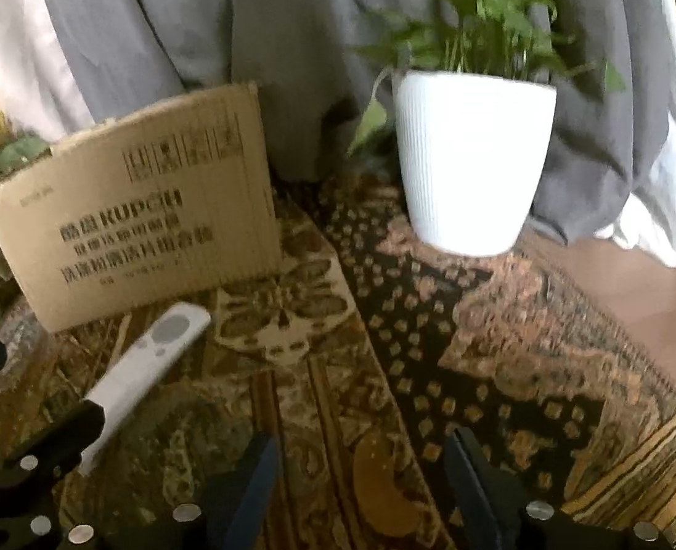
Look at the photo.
Report the depth value at the point at (320, 418). Report lengths in millimetres. Digits only.
Answer: 191
How distant is the point at (335, 378) from the point at (545, 82)? Report lengths in millimetres. Digits only.
Answer: 300
how far away is the point at (247, 182) from the camera in this shot
Report lengths in millimetres. Digits only.
Answer: 257
At what distance from the camera does the point at (460, 463) appear? Report lengths in millimetres. Digits only.
Answer: 90
Is the point at (335, 378) further back in the scene than the point at (389, 440)? True or false?
Answer: true
What's the distance to the point at (516, 43) from the camera position? Report lengths in millimetres. Digits only.
Answer: 224
how far away is the point at (545, 82) from the camera in this shot
Report lengths in millimetres. Digits only.
Answer: 266
how far away is the point at (516, 43) from the point at (320, 418)
Report lengths in millimetres. Digits only.
Answer: 293
